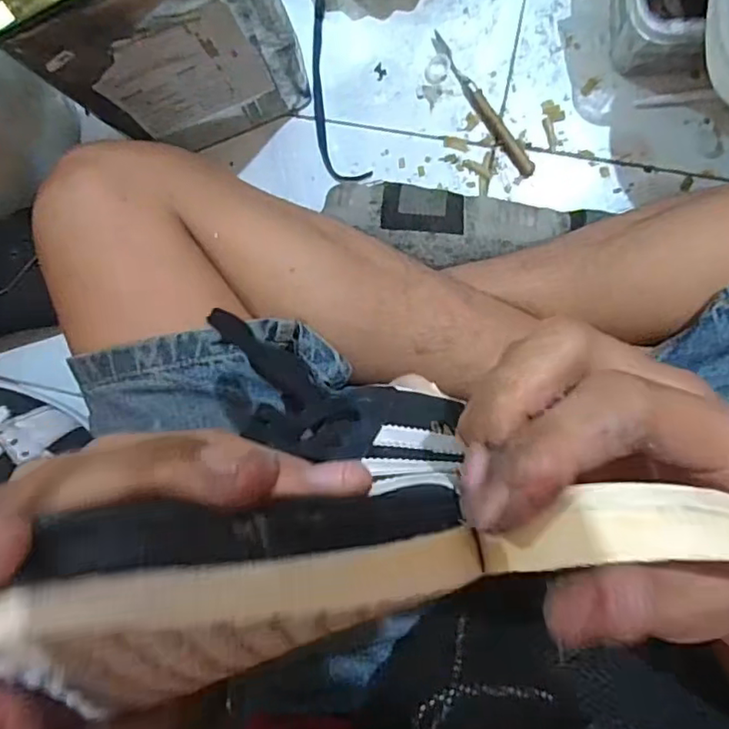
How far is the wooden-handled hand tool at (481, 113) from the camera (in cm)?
53.3
